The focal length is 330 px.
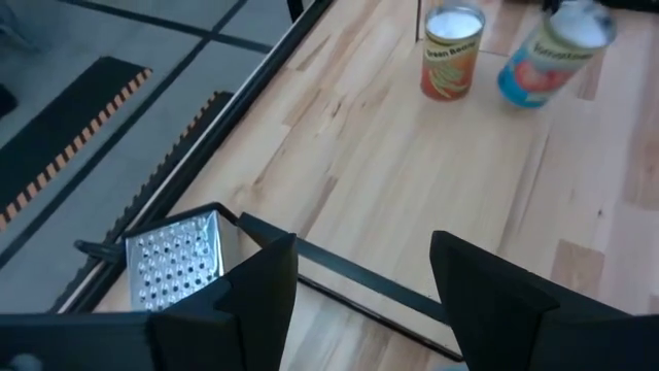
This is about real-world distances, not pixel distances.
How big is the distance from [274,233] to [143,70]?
91.51 inches

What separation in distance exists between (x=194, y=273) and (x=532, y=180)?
0.428 meters

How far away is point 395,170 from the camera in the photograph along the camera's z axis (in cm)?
41.8

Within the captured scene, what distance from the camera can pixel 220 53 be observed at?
2.065 m

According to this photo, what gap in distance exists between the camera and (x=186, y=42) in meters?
2.182

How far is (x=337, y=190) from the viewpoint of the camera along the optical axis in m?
0.418

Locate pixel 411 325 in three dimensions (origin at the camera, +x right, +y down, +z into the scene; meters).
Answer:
(0.077, 0.134, 0.326)

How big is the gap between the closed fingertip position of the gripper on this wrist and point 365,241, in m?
0.274

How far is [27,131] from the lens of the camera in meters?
1.993

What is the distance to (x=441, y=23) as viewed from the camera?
1.301ft

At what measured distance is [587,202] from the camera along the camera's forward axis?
1.316ft

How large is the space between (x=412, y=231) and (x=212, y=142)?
0.344 meters

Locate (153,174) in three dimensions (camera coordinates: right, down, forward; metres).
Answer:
(-0.876, -0.070, 1.625)

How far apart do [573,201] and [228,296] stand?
46.3 cm

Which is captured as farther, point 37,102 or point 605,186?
point 37,102

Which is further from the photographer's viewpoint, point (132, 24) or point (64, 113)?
point (132, 24)

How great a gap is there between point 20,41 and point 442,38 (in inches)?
129.03

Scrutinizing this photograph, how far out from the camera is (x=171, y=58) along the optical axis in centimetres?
212.3

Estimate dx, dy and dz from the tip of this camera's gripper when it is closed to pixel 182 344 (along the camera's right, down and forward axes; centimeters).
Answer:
(-2.9, 0.0, -6.8)

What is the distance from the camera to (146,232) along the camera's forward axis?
15.65 inches

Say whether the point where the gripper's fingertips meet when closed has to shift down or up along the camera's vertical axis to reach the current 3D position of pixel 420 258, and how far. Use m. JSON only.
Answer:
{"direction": "down", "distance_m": 0.056}

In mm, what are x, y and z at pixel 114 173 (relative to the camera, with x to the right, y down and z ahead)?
(-1133, -79, 1720)

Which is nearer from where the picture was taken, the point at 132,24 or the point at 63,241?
the point at 63,241

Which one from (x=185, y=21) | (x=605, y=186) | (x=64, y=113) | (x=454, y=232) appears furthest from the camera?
(x=185, y=21)

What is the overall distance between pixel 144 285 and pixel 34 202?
189.6cm

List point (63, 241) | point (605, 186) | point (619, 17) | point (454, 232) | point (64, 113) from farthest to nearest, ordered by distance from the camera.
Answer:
point (64, 113) → point (63, 241) → point (619, 17) → point (605, 186) → point (454, 232)

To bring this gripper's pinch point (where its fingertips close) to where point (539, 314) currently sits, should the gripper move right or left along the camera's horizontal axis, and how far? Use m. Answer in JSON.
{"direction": "right", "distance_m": 0.026}
